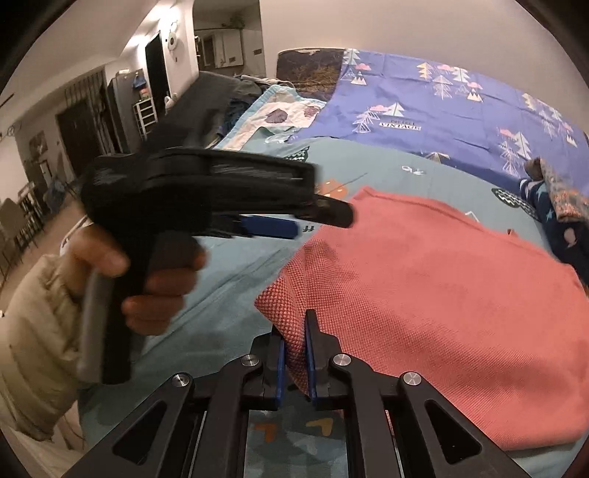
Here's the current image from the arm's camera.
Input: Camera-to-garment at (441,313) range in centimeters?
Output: 14.3 cm
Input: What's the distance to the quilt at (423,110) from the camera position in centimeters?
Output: 69.5 cm
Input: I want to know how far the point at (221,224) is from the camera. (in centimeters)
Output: 17.8 cm
